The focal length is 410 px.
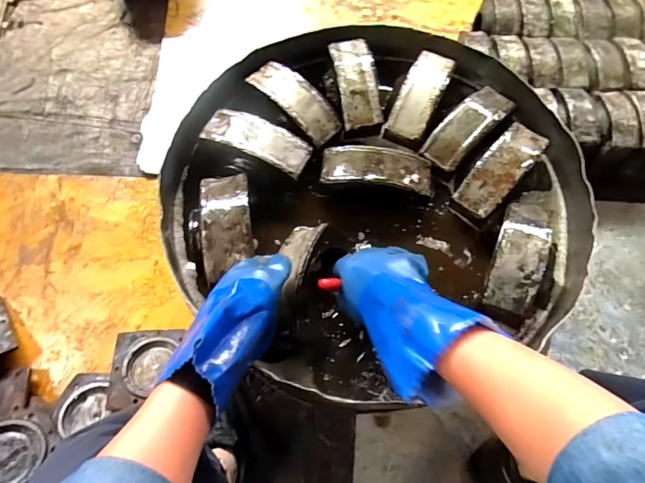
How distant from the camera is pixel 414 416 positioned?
0.785 metres

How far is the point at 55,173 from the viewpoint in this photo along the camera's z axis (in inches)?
43.01

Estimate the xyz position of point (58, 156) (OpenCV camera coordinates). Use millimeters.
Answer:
(-719, -231, 1121)

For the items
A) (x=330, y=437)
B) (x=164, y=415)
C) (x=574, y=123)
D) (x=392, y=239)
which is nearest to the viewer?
(x=164, y=415)

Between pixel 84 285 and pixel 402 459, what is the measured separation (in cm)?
78.5

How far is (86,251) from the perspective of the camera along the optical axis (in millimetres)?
994

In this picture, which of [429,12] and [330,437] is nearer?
[330,437]

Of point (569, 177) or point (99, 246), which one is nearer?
point (569, 177)

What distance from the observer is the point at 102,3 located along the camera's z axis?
1374 millimetres

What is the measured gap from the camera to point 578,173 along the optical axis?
580mm

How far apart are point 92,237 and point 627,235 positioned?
1.253m

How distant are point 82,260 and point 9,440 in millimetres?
400

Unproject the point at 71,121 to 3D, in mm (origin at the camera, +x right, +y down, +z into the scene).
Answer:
(-719, -346, 1181)

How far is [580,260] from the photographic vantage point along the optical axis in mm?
542

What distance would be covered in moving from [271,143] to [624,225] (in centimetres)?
84.0

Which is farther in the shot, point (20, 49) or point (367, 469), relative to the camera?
point (20, 49)

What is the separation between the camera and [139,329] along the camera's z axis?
89.9cm

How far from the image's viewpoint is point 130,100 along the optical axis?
1.177m

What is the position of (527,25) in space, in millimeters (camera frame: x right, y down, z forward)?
(512, -541, 1027)

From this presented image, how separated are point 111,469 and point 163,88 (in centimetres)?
112.6

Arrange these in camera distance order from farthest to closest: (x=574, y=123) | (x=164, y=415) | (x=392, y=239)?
(x=574, y=123), (x=392, y=239), (x=164, y=415)

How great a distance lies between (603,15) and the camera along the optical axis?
103.9cm

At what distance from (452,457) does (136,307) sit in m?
0.724
